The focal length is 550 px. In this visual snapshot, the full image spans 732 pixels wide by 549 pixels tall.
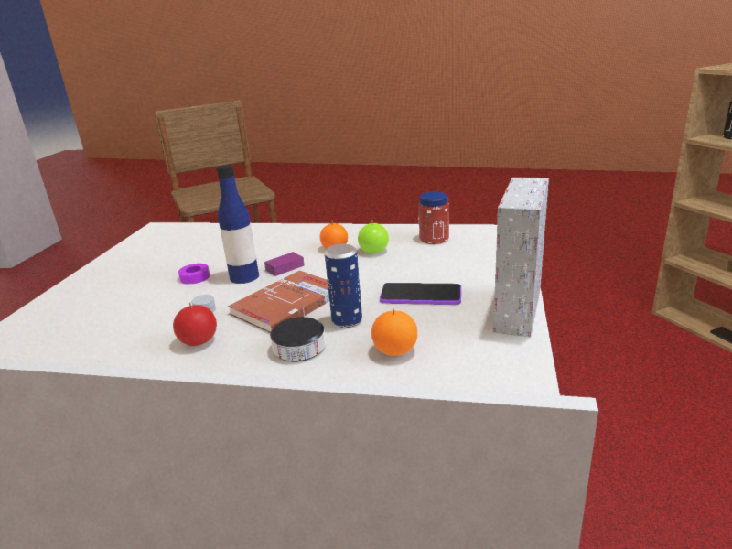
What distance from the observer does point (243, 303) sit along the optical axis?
99.8 cm

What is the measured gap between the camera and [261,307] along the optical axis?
0.98 metres

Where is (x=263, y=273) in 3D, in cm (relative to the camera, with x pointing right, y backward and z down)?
(-21.4, -115.0, -0.3)

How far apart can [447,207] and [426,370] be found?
0.49m

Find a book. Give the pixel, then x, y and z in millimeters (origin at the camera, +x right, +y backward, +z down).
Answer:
[282,300], at (-151, -997, 47)

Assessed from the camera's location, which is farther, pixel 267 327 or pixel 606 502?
pixel 606 502

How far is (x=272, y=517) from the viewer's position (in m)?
0.71

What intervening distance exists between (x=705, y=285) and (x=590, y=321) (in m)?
0.65

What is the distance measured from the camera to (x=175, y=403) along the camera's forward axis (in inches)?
25.85

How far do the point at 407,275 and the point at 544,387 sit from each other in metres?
0.41

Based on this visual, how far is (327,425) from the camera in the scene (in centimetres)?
62.4

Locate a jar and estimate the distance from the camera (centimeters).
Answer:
[434, 218], 119.1 centimeters

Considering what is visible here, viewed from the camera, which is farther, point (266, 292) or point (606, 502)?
point (606, 502)

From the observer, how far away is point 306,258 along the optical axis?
1203mm

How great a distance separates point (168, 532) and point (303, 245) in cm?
67.0

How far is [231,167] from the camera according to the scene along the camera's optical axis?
1032mm

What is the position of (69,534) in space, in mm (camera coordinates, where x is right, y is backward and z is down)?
(-440, -820, 386)

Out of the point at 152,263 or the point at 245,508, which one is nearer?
the point at 245,508

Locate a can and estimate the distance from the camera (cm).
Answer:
(297, 339), 84.2 cm

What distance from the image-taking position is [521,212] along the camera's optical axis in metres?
0.79
